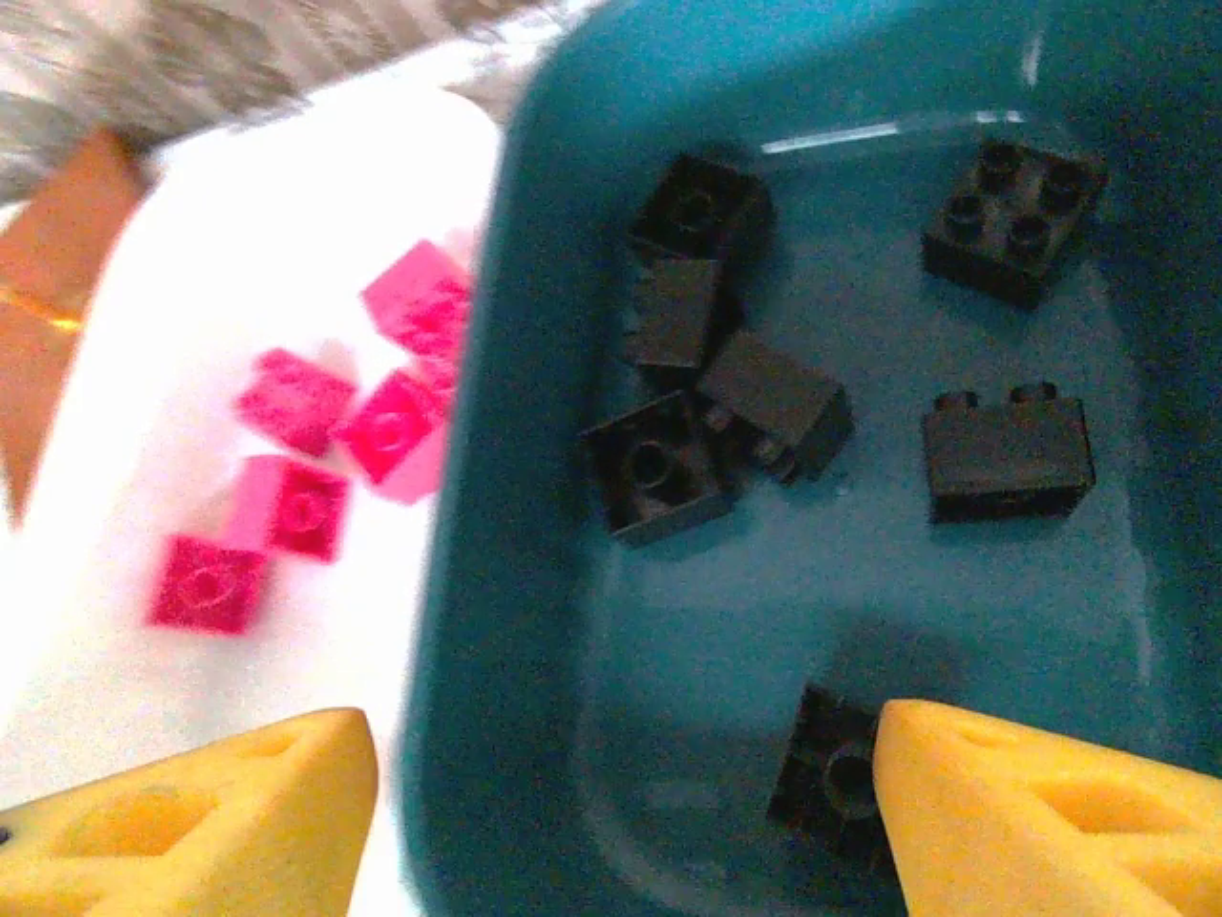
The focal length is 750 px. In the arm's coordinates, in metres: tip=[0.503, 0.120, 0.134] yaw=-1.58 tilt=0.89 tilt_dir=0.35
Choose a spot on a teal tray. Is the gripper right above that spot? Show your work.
Teal tray: pixel (608, 688)
Where the gripper would land: (775, 746)
Error right in the image ≈ -0.049 m
Error up in the image ≈ 0.016 m
Image right, in the arm's axes = (cos(yaw), sin(yaw)) = (cos(-1.58), sin(-1.58)) = (-0.009, -1.000)
Image up, in the arm's axes = (-sin(yaw), cos(yaw)) = (1.000, -0.009)
Move = error right × image right + error up × image up = -0.049 × (-0.009, -1.000) + 0.016 × (1.000, -0.009) = (0.016, 0.049) m
Goal = tip + move = (0.503, 0.120) + (0.016, 0.049) = (0.519, 0.169) m
Length of the move = √(0.016² + 0.049²) = 0.052 m
Lined up (within 0.02 m)? 0.052 ≥ 0.02, so no
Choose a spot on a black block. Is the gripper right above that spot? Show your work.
Black block: pixel (655, 469)
Where the gripper would land: (775, 746)
Error right in the image ≈ -0.026 m
Error up in the image ≈ 0.069 m
Image right, in the arm's axes = (cos(yaw), sin(yaw)) = (cos(-1.58), sin(-1.58)) = (-0.009, -1.000)
Image up, in the arm's axes = (-sin(yaw), cos(yaw)) = (1.000, -0.009)
Move = error right × image right + error up × image up = -0.026 × (-0.009, -1.000) + 0.069 × (1.000, -0.009) = (0.069, 0.025) m
Goal = tip + move = (0.503, 0.120) + (0.069, 0.025) = (0.572, 0.145) m
Length of the move = √(0.069² + 0.025²) = 0.073 m
Lined up (within 0.02 m)? 0.073 ≥ 0.02, so no
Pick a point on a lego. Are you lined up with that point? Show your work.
Lego: pixel (999, 234)
Where the gripper would land: (775, 746)
Error right in the image ≈ 0.068 m
Error up in the image ≈ 0.119 m
Image right, in the arm's axes = (cos(yaw), sin(yaw)) = (cos(-1.58), sin(-1.58)) = (-0.009, -1.000)
Image up, in the arm's axes = (-sin(yaw), cos(yaw)) = (1.000, -0.009)
Move = error right × image right + error up × image up = 0.068 × (-0.009, -1.000) + 0.119 × (1.000, -0.009) = (0.118, -0.069) m
Goal = tip + move = (0.503, 0.120) + (0.118, -0.069) = (0.621, 0.051) m
Length of the move = √(0.118² + (-0.069)²) = 0.137 m
Lined up (within 0.02 m)? 0.137 ≥ 0.02, so no
